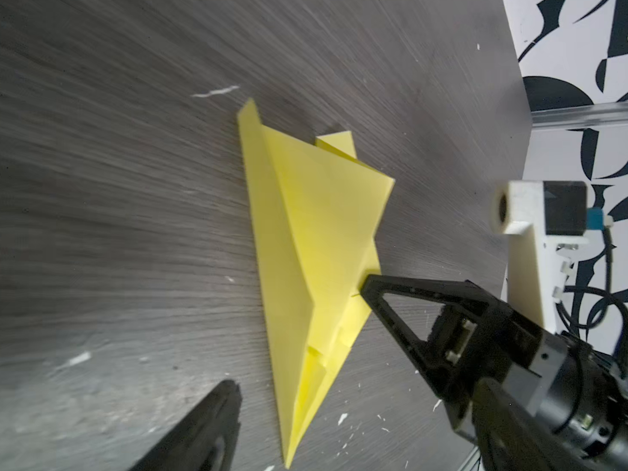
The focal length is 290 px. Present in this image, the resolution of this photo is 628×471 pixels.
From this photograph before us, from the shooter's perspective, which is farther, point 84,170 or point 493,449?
point 84,170

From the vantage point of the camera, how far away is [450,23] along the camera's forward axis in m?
0.282

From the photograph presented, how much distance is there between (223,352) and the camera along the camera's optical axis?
16.1cm

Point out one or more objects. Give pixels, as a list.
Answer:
- paper plane (311, 255)

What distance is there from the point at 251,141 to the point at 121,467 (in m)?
0.146

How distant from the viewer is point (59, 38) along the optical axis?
0.106m

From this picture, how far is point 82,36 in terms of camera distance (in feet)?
0.360

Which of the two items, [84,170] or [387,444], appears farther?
[387,444]

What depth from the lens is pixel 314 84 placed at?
177 mm

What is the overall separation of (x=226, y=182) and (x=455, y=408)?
16.5 centimetres

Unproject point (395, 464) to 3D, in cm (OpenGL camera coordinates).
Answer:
(9.6, -24.8, -32.5)

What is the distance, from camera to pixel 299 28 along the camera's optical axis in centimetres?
16.4

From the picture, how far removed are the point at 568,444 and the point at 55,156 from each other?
0.279 m

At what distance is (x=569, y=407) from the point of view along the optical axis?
0.477 feet

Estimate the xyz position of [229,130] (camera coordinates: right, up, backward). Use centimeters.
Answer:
(-4.0, 4.8, -14.7)

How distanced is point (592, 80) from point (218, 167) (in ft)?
2.430

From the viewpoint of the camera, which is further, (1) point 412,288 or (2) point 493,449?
(1) point 412,288

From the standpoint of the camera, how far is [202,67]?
0.135m
